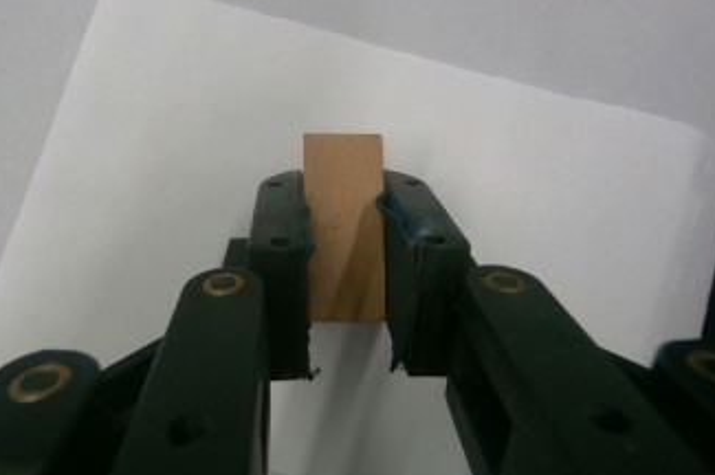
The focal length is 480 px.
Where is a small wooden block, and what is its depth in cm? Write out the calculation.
Position in the image: (342, 155)
Edges: (342, 134), (346, 319)
Size in the image = √((346 - 342)² + (319 - 134)²) = 185 px
Physical size ≈ 3.8 cm
Distance = focal length · physical size / size in the image = 480 · 3.8 / 185 = 9.9 cm
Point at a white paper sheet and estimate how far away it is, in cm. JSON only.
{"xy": [205, 82], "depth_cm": 11.6}
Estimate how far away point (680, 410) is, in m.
0.061
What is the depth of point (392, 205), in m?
0.094
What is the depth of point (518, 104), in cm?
11.4
